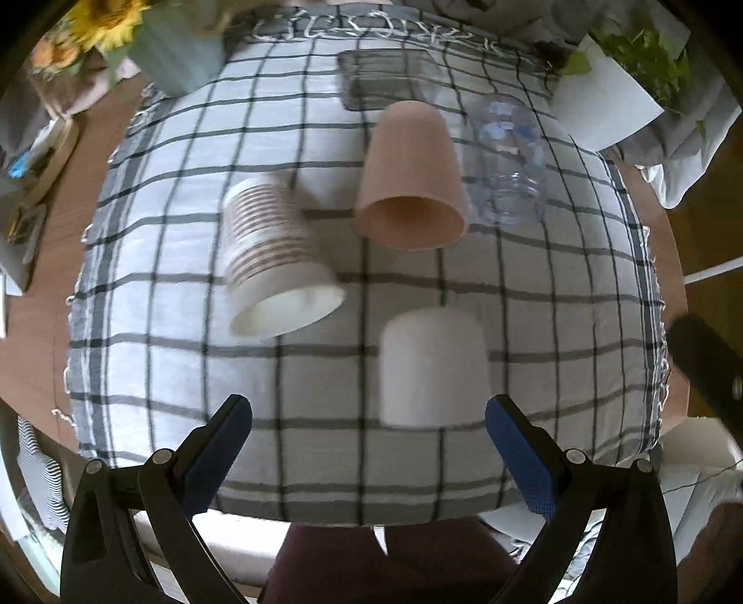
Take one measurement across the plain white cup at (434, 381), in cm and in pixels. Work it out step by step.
Real span ~ 6.7 cm
Opposite edges: (433, 307), (436, 429)
Apparent span = sqrt((436 - 433)**2 + (429 - 307)**2) = 122 px
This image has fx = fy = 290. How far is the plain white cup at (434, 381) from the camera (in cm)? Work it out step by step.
Distance = focal length * real span / apparent span = 290 * 6.7 / 122 = 15.9 cm
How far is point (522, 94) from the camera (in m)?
0.273
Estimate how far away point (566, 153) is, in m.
0.261
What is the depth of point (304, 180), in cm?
21.9
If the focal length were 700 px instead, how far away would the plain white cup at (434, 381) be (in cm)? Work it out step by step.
Distance = focal length * real span / apparent span = 700 * 6.7 / 122 = 38.4 cm
